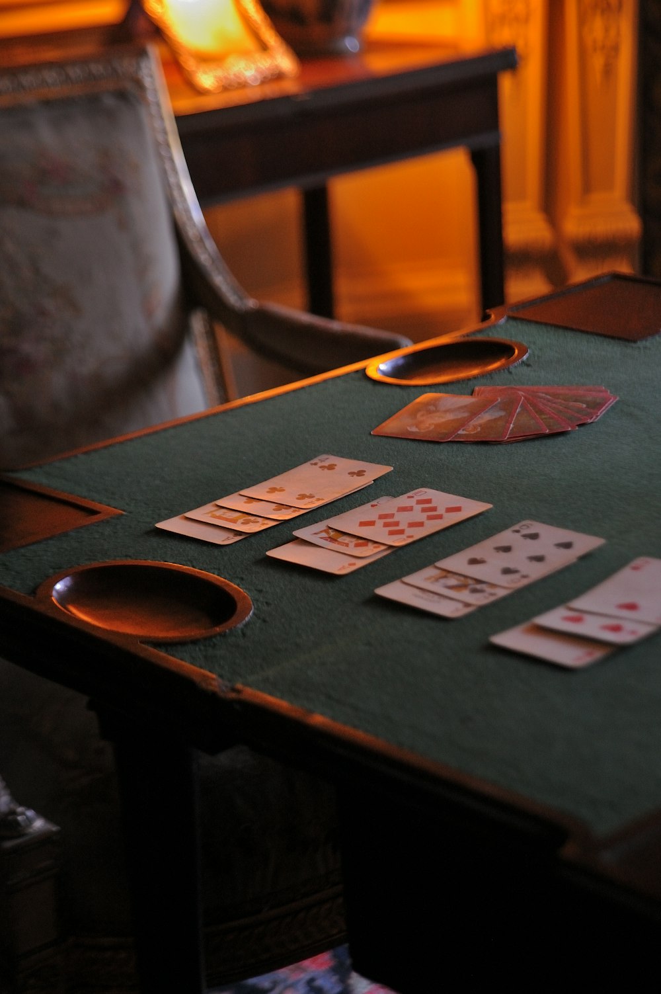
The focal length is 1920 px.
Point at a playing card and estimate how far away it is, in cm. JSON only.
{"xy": [408, 516], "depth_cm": 116.1}
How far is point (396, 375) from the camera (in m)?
1.455
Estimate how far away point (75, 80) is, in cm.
177.6
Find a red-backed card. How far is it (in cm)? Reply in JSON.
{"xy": [433, 416], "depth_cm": 132.3}
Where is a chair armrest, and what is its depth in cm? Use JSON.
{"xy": [272, 319], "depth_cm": 176.3}
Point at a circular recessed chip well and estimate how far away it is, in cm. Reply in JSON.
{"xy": [150, 600], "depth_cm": 112.6}
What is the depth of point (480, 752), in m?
0.938
